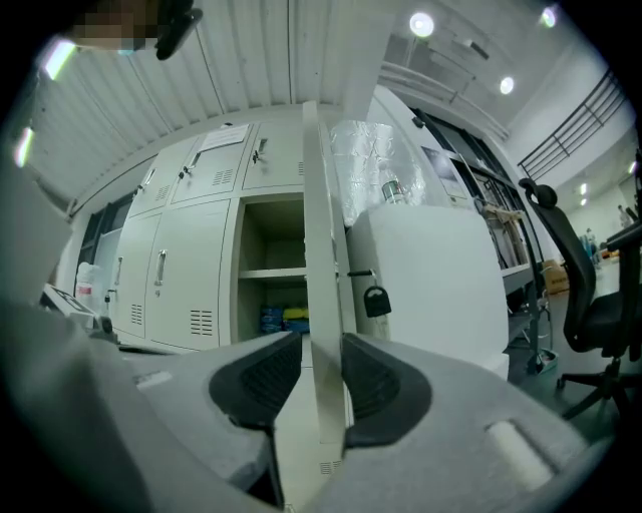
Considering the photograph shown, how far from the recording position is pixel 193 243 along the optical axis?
0.351 meters

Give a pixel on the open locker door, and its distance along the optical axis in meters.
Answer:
(321,200), 0.117 meters

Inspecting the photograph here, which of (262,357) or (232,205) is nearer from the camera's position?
(262,357)

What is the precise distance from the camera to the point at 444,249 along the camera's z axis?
12.98 inches

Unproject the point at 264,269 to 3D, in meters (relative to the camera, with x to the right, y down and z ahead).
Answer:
(-0.281, 0.053, 0.705)

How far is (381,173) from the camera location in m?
0.501

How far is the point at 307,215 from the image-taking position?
0.373 ft

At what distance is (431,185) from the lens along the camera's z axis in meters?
1.057

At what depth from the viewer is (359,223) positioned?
368 mm

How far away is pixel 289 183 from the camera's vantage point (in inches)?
16.64

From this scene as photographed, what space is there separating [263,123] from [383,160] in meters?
0.555

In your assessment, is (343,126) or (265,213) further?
(343,126)

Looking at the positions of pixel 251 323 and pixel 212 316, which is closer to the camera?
pixel 212 316

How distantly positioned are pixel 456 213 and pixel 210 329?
0.759 metres

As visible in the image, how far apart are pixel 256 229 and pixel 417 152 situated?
1655mm

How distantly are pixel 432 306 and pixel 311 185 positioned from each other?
13.77 inches

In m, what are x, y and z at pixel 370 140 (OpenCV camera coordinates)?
(0.225, -0.551, 0.588)

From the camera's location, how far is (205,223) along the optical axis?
37.0 centimetres
